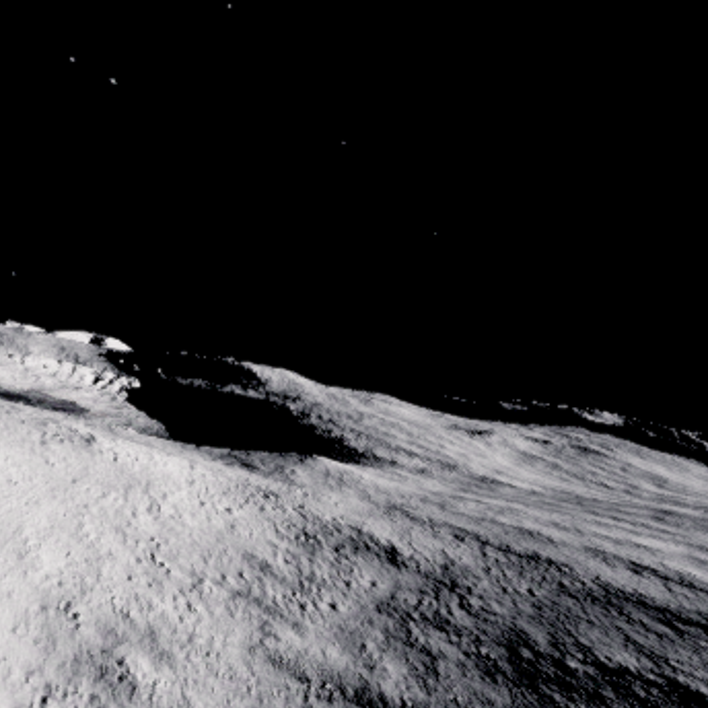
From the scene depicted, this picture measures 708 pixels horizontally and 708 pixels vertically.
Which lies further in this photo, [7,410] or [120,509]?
[7,410]

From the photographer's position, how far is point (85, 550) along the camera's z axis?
50.9 metres

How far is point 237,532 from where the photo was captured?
66.9 metres

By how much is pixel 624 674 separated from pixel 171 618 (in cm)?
3685

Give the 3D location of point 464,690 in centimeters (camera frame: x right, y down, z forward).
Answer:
(831, 2529, 4733)

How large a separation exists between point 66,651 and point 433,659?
27.0 m

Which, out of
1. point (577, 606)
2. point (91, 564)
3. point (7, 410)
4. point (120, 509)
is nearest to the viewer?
point (91, 564)

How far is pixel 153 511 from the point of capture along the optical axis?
63.1m

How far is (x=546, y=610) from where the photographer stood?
64.4 m

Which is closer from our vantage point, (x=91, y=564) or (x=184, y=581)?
(x=91, y=564)

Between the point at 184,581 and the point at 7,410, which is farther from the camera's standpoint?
the point at 7,410

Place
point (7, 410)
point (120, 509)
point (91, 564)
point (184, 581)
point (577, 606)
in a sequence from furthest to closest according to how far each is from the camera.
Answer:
point (7, 410) > point (577, 606) > point (120, 509) > point (184, 581) > point (91, 564)

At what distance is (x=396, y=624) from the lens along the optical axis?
55876mm

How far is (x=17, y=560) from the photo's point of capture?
4563 cm

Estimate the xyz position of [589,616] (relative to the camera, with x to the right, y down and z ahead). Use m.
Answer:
(24.00, 26.91, 64.16)

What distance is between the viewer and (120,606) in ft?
151

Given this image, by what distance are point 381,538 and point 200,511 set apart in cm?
2258

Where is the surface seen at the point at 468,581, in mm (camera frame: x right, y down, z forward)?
(12523, 24951, 69291)

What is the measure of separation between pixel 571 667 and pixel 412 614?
1419cm

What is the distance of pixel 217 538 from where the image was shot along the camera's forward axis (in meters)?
63.5

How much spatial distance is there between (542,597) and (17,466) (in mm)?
52320

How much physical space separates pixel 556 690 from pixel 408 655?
460 inches

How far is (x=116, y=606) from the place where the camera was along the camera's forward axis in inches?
1808
